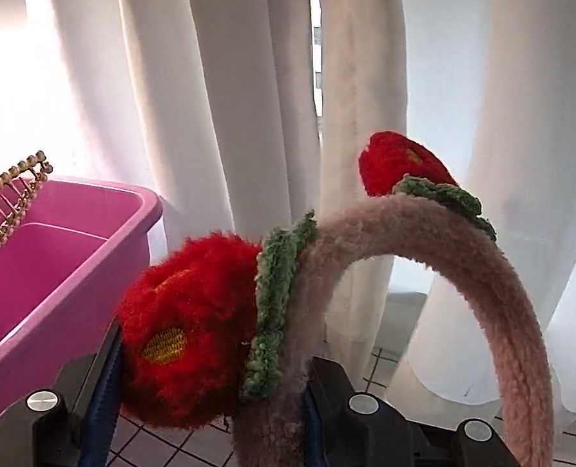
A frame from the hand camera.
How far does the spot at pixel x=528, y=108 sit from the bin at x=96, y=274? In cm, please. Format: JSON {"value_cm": 30.7}
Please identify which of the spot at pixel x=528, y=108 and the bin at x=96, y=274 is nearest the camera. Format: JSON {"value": "spot at pixel x=528, y=108"}
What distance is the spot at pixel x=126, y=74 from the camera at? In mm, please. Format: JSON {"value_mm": 327}
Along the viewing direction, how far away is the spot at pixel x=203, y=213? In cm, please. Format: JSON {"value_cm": 36.5}
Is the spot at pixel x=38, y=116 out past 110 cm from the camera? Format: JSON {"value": false}
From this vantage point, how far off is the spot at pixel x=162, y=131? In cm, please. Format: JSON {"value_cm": 31.8}
